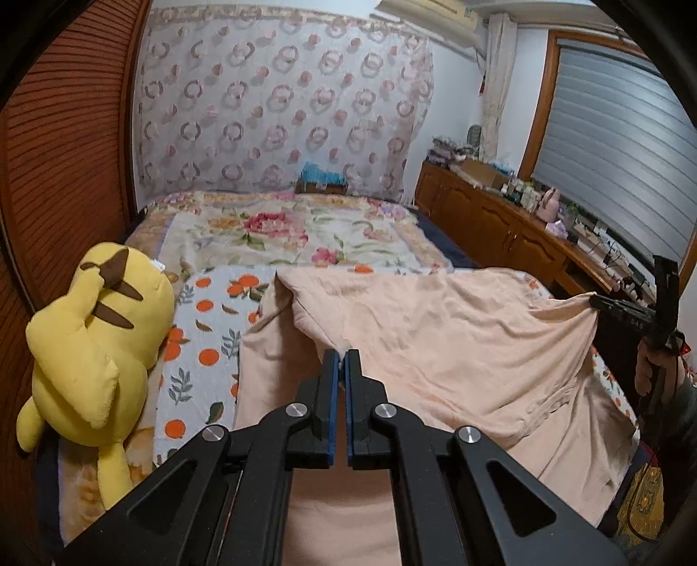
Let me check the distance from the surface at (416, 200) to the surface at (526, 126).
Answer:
The real-world distance between the surface at (416, 200) and the surface at (526, 126) is approximately 123.0 cm.
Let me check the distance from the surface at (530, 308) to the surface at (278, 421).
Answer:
The real-world distance between the surface at (530, 308) and the surface at (278, 421) is approximately 46.2 cm.
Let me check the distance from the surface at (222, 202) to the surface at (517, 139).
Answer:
The real-world distance between the surface at (222, 202) and the surface at (517, 139) is approximately 211.3 cm.
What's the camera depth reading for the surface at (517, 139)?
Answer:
The surface at (517, 139) appears at a camera distance of 151.7 cm.
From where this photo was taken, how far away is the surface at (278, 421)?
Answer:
The surface at (278, 421) lies at roughly 7.2 cm from the camera.
